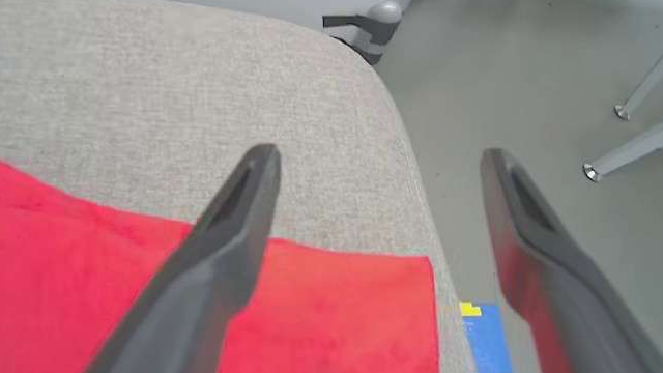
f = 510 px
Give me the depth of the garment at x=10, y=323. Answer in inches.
7.1 inches

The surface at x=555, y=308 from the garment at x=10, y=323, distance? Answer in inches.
6.9 inches

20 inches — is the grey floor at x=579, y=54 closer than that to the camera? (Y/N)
N

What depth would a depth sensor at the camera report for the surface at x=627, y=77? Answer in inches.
48.1 inches

